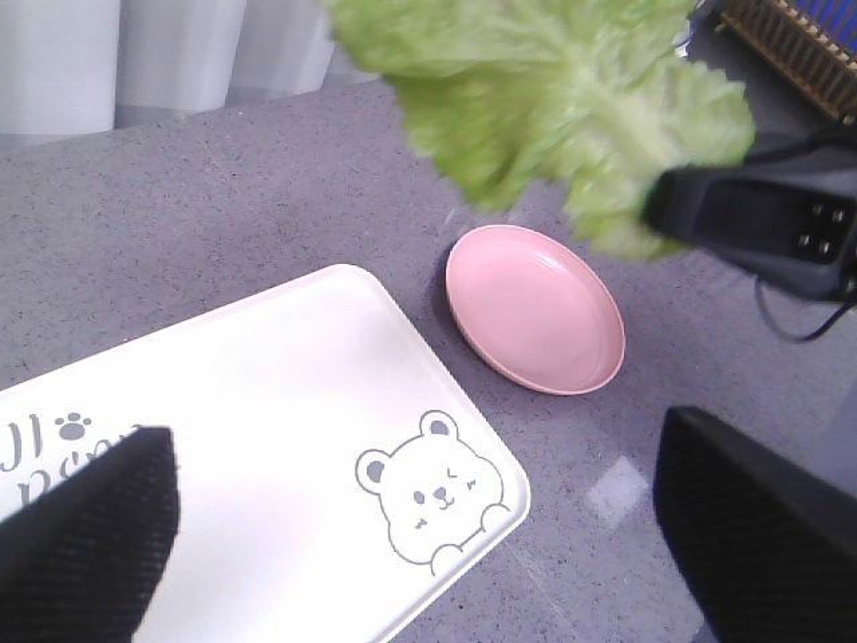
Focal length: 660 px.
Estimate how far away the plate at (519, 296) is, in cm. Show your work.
Physical size ~ 19.7 cm
Edge pixels: (461, 238), (606, 383)
Size in pixels = sqrt((606 - 461)**2 + (383 - 238)**2) = 205 px
Distance = focal length * physical size / size in pixels = 660 * 19.7 / 205 = 63.4 cm
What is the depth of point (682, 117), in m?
0.217
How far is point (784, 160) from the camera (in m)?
0.229
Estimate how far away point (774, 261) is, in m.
0.236
